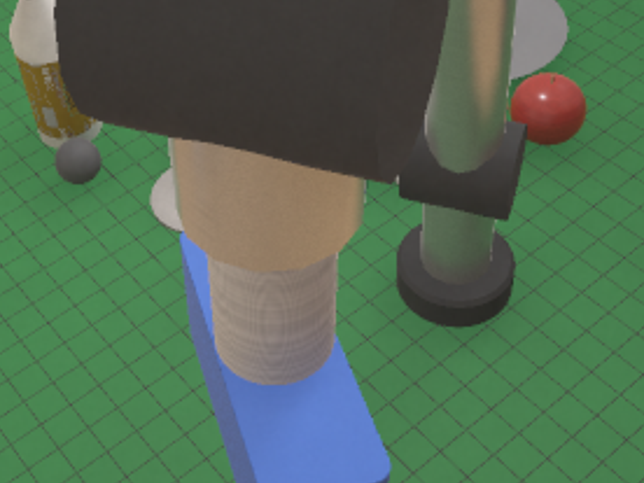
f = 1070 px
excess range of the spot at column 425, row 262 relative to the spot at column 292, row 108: 0.654 m
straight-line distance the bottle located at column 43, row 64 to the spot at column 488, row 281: 0.451 m
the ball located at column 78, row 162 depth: 0.996 m
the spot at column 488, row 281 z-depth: 0.893 m
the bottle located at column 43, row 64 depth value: 0.976 m
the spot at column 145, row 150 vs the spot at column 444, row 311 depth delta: 0.168 m
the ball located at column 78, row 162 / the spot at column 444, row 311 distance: 0.371 m
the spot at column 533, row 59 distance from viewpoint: 1.105 m
